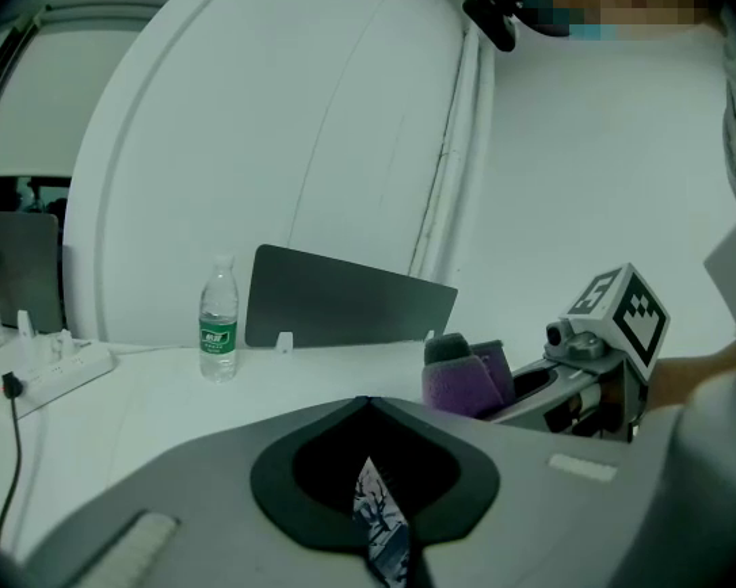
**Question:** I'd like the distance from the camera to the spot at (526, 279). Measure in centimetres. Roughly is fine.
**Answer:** Depth: 77 centimetres.

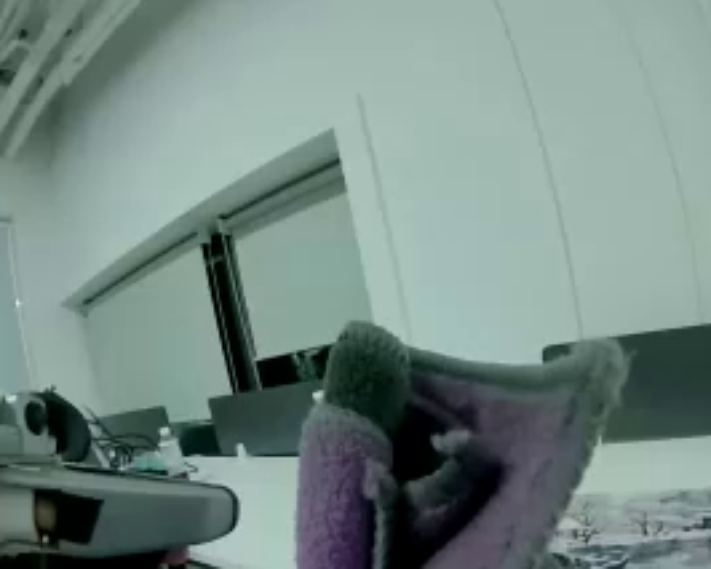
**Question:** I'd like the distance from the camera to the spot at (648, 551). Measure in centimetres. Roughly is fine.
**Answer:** Depth: 38 centimetres.

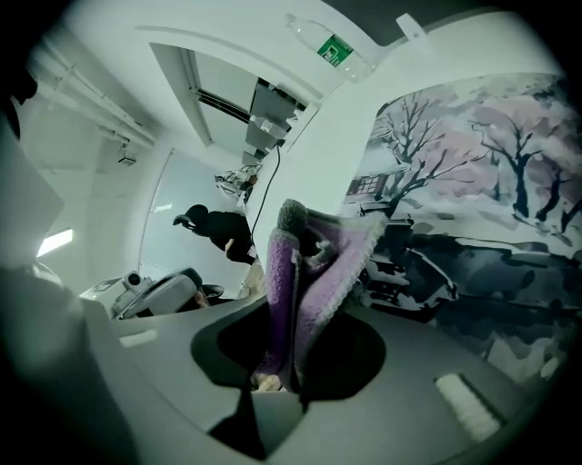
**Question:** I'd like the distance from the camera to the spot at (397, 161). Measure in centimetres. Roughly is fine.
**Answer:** Depth: 10 centimetres.

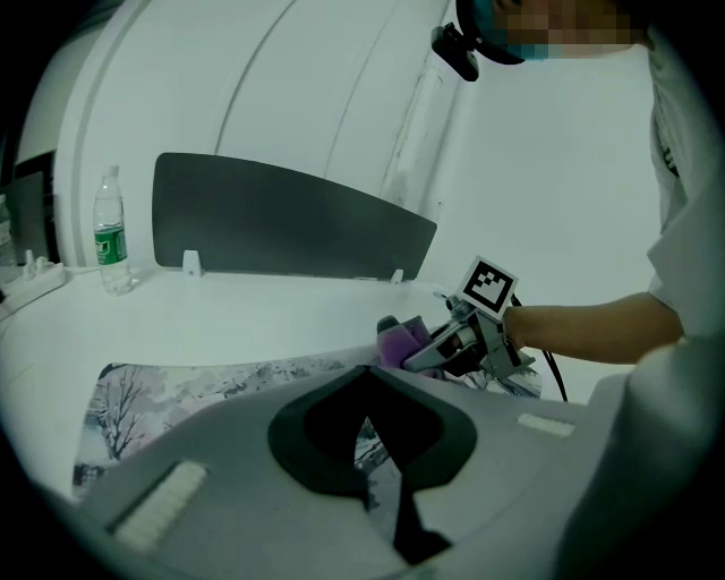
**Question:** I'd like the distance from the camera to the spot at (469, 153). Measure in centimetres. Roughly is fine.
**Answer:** Depth: 55 centimetres.

